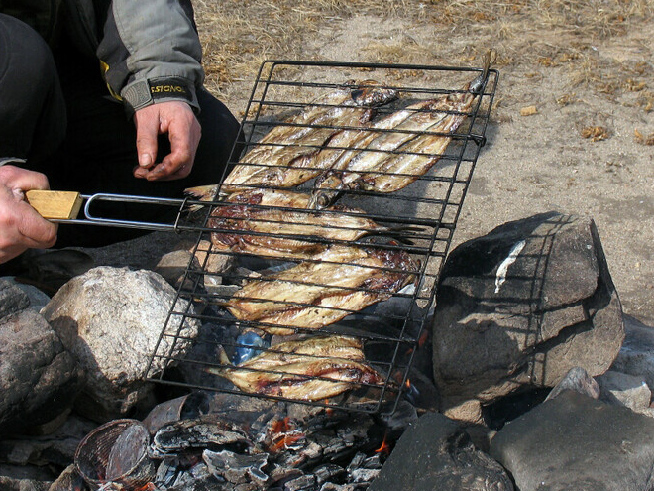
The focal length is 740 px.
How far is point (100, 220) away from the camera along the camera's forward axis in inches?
93.9

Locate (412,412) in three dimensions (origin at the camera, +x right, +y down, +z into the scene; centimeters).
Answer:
(31, 60, 268)

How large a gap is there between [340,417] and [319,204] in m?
0.75

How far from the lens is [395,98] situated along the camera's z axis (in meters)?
3.00

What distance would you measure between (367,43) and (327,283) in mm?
3846

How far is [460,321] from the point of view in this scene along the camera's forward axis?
9.04 feet

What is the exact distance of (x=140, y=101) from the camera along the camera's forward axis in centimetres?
328

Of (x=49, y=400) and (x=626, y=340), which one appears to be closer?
(x=49, y=400)

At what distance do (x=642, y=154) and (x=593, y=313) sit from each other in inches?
94.3

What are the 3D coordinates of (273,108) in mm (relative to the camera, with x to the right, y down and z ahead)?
(-395, -1016, 5482)

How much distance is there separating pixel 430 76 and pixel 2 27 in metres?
3.35

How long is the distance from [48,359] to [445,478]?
1.34 m

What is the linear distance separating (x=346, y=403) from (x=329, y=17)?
4.46 meters

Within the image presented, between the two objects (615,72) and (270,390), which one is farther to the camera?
(615,72)

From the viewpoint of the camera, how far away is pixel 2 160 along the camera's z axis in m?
2.59

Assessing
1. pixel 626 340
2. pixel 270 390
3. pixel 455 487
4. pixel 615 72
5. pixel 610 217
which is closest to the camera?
pixel 455 487

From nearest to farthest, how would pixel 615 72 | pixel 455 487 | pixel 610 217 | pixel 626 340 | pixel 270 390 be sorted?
pixel 455 487
pixel 270 390
pixel 626 340
pixel 610 217
pixel 615 72

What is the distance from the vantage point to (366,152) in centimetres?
284

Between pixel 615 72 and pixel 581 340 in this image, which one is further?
pixel 615 72

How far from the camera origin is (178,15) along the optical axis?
352 centimetres

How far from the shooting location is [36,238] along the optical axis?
2483 mm

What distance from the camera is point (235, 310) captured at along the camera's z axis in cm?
257

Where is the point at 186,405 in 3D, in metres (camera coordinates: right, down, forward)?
(-0.52, 0.59, 2.69)
